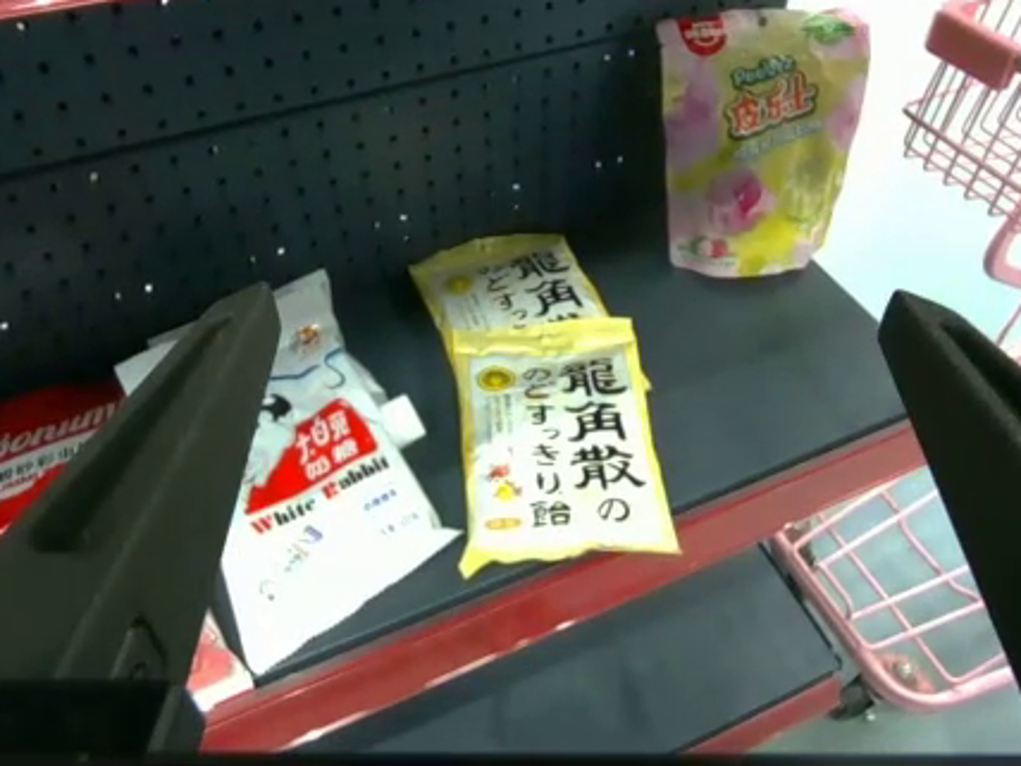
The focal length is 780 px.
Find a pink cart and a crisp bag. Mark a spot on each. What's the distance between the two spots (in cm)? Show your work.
Pink cart: at (922, 631), depth ≈ 88.5 cm
Crisp bag: at (762, 70), depth ≈ 58.5 cm
Difference across the image ≈ 59.3 cm
Depth difference = 88.5 - 58.5 = 30.0 cm
Total distance = sqrt(difference across the image^2 + depth difference^2) = sqrt(59.3^2 + 30.0^2) = 66.5 cm
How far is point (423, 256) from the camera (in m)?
0.652
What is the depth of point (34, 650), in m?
0.068
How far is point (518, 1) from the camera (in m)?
0.544
